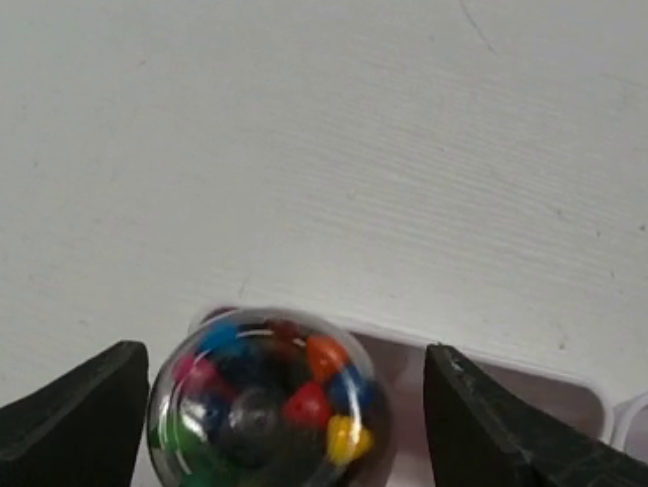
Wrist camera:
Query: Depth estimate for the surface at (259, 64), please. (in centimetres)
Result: Its depth is about 33.7 centimetres.
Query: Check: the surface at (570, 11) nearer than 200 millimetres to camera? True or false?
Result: false
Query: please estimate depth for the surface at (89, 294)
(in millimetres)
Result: Looks like 296 millimetres.
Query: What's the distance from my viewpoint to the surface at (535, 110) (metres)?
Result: 0.330 metres from the camera.
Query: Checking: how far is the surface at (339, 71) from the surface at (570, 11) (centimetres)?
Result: 12.0 centimetres or so.
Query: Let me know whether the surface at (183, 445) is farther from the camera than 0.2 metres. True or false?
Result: false
